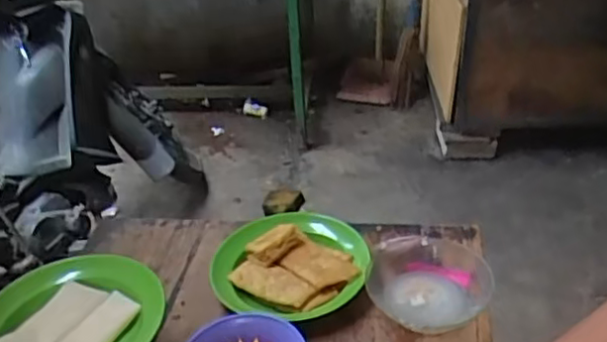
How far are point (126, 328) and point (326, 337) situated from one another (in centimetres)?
25.6

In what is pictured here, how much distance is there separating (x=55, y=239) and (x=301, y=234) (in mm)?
1510

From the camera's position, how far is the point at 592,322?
405mm

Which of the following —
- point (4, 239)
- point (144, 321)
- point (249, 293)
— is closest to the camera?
point (144, 321)

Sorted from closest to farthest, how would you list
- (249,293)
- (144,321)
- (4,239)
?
(144,321) < (249,293) < (4,239)

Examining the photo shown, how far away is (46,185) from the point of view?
8.066 ft

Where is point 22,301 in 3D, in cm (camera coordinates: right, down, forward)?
(-35.4, 16.5, 84.1)

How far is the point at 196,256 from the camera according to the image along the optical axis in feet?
3.473

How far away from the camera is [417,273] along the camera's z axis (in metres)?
0.931

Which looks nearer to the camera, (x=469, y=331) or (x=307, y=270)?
(x=469, y=331)

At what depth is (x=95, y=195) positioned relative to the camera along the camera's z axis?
259.0cm

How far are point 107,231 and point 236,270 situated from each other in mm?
312

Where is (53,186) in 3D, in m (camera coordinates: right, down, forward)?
(-0.931, 0.060, 2.495)

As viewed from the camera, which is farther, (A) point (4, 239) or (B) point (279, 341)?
(A) point (4, 239)

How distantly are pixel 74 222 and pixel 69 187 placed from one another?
19.6cm

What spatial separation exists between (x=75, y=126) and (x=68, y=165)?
17.1 cm

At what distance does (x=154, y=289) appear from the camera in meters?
0.814

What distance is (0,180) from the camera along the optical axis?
2250 mm

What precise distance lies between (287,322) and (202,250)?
0.913ft

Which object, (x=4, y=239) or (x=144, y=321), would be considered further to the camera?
(x=4, y=239)

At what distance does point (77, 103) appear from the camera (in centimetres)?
268.9

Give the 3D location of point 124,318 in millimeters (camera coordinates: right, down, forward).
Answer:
(-218, 180, 808)

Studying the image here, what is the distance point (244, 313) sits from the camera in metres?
0.856
